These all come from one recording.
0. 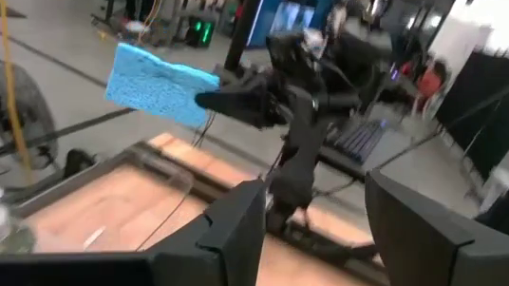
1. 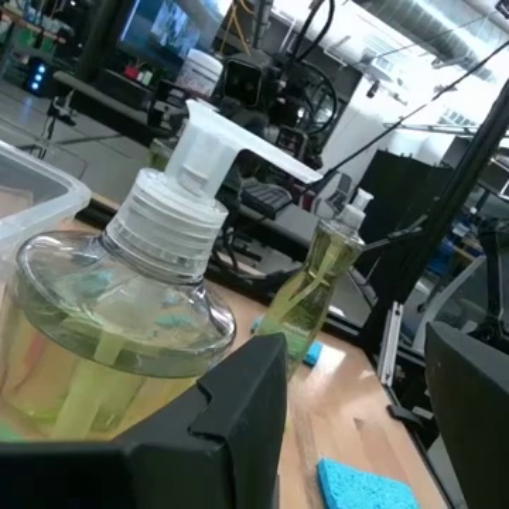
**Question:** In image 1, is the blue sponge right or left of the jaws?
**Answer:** right

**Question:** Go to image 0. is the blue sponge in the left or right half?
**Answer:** left

